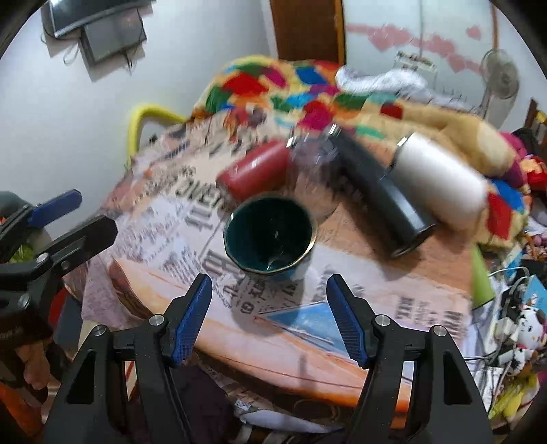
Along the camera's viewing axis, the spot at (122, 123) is 0.953m out.
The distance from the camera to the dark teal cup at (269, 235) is 0.201m.
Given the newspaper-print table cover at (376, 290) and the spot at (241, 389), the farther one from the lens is the spot at (241, 389).
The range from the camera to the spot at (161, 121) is 1.216m.
